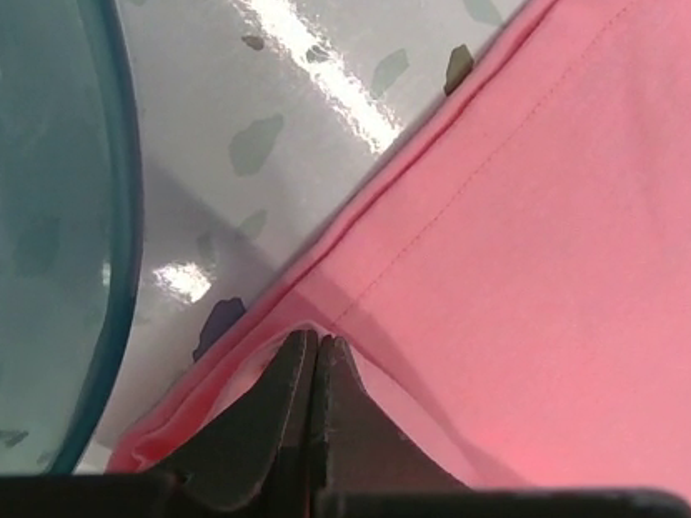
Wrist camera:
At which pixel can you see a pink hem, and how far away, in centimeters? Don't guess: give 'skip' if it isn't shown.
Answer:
560,167, 18.5 centimeters
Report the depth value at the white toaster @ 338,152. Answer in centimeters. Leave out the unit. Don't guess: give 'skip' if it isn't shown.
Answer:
skip
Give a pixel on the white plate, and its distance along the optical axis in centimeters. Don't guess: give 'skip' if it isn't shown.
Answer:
skip
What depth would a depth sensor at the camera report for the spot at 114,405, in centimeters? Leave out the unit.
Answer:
17.4
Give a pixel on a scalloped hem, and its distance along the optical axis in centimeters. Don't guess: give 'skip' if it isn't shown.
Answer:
skip
